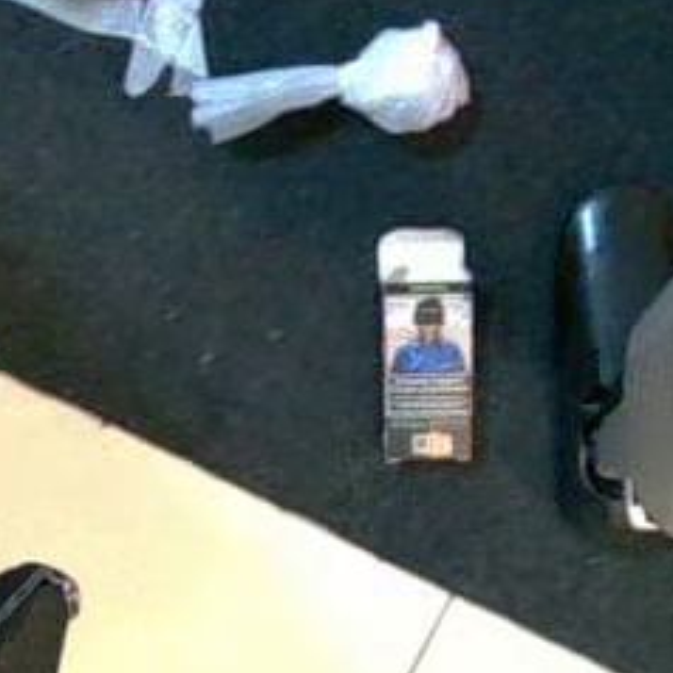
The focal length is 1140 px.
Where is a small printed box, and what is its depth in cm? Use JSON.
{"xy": [425, 278], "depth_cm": 59.8}
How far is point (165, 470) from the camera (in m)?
0.644
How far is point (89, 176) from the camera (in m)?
0.613
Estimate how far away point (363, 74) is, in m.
0.572
